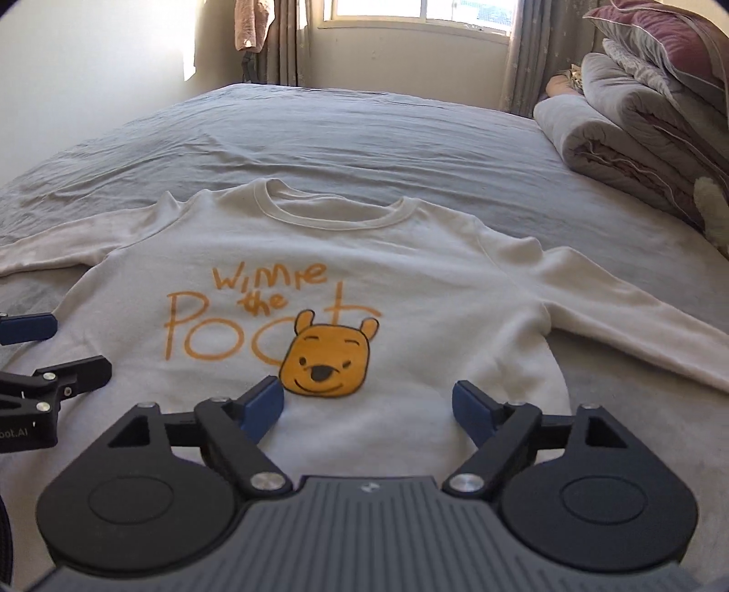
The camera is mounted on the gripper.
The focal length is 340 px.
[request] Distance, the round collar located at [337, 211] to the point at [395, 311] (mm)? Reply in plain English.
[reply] distance from the round collar located at [337, 211] to the point at [395, 311] is roughly 133 mm
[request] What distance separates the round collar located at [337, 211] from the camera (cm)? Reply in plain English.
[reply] The depth of the round collar located at [337, 211] is 29.4 cm.
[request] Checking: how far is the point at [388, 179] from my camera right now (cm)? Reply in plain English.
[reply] Along the camera's viewing axis, the point at [388, 179] is 38.9 cm out.
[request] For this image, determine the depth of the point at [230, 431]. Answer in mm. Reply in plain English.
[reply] The point at [230, 431] has a depth from the camera of 74 mm.
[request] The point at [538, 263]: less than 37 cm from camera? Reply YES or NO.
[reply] YES
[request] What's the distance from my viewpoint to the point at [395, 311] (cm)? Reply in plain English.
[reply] The point at [395, 311] sits 20.2 cm from the camera.
